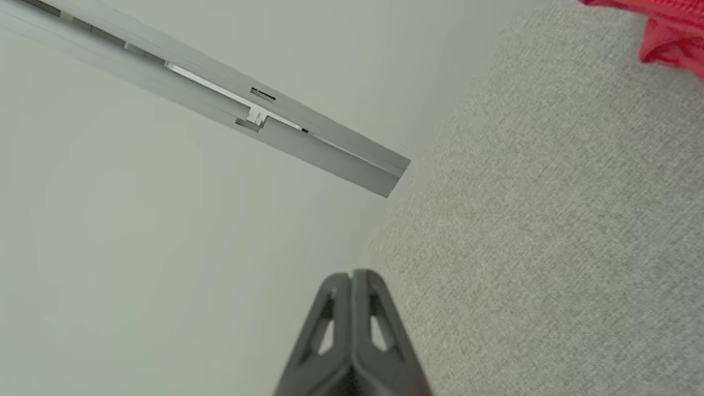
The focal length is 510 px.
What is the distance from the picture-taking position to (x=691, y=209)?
0.182 meters

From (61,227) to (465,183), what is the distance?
718mm

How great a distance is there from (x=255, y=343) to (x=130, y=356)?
0.793 feet

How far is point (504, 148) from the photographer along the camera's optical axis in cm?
30.5

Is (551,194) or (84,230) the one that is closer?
(551,194)

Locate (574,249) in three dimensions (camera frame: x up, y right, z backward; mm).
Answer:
(-22, 95, -220)

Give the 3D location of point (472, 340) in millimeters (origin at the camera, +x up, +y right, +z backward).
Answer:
(-72, 60, -252)

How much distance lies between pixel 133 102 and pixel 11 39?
0.555ft

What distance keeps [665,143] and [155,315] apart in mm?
871

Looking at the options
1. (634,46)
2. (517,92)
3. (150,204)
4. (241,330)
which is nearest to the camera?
(634,46)

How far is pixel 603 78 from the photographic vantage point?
0.254 metres

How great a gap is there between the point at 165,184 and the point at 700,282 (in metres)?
0.733

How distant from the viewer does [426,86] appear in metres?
0.735

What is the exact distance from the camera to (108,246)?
821 mm

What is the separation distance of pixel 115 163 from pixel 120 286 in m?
0.234

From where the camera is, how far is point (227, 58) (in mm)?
697

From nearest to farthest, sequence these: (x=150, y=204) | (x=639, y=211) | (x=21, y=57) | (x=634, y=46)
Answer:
(x=639, y=211)
(x=634, y=46)
(x=21, y=57)
(x=150, y=204)

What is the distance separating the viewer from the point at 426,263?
32.4 centimetres

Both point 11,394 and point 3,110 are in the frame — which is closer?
point 3,110

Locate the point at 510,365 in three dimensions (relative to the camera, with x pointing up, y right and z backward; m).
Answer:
(-0.075, 0.071, -0.223)

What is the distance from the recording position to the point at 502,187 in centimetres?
28.7

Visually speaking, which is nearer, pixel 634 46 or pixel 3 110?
pixel 634 46

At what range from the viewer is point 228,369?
0.970m
